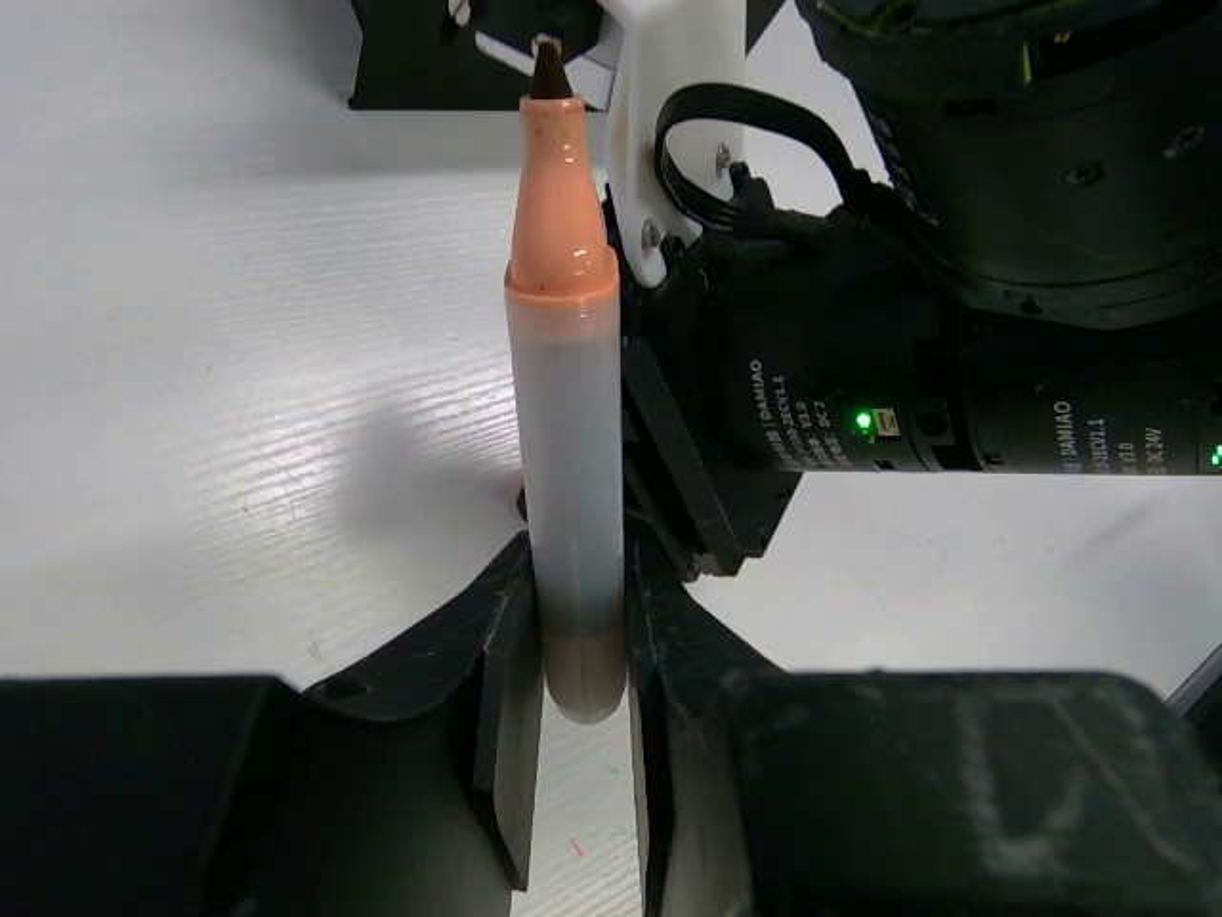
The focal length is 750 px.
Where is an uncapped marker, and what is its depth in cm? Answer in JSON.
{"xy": [569, 440], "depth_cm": 9.8}
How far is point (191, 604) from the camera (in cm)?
21.4
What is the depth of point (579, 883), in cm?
23.1
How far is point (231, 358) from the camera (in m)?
0.244
